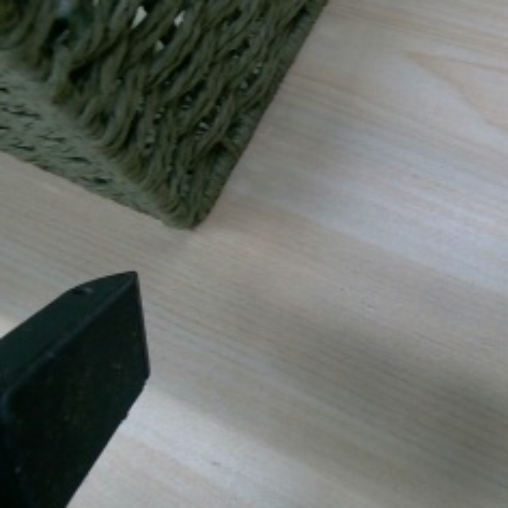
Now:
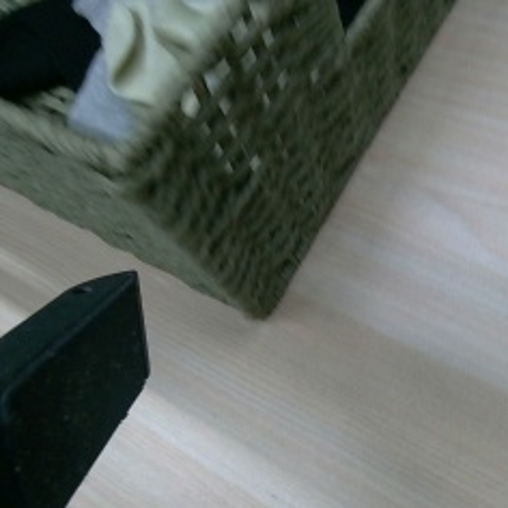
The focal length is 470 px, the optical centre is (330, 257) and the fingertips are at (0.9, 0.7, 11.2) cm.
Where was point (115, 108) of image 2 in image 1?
out of view
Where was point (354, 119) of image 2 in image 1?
out of view
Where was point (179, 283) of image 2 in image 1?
[79, 190]
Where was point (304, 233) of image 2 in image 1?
[244, 112]
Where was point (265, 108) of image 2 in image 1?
out of view
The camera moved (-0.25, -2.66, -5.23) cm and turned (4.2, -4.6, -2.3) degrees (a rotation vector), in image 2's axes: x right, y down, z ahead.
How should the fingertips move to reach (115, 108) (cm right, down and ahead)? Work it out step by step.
Match in image 1: out of view, so can't triangulate
Estimated depth ≈ 23.4 cm
Right of the camera = (x - centre x) * depth / focal length = (115 - 330) * 23.4 / 470 = -10.7 cm
Down from the camera = (y - centre y) * depth / focal length = (108 - 257) * 23.4 / 470 = -7.4 cm
From the fingertips = (right, down, depth) - fingertips = (-10.7, -7.4, 23.4) - (0.9, 0.7, 11.2) = (-11.6, -8.1, 12.2) cm
Between the fingers? no
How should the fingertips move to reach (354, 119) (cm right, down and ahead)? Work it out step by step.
Match in image 1: out of view, so can't triangulate
Estimated depth ≈ 19.9 cm
Right of the camera = (x - centre x) * depth / focal length = (354 - 330) * 19.9 / 470 = 1.0 cm
Down from the camera = (y - centre y) * depth / focal length = (119 - 257) * 19.9 / 470 = -5.8 cm
From the fingertips = (right, down, depth) - fingertips = (1.0, -5.8, 19.9) - (0.9, 0.7, 11.2) = (0.1, -6.5, 8.7) cm
Between the fingers? no
